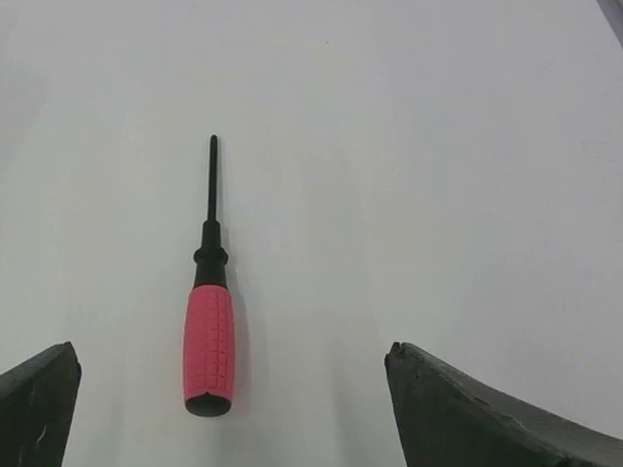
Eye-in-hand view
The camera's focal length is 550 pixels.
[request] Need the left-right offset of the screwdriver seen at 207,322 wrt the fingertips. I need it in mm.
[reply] 11 millimeters to the left
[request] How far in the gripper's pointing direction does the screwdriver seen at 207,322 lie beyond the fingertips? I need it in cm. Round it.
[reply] 5 centimeters
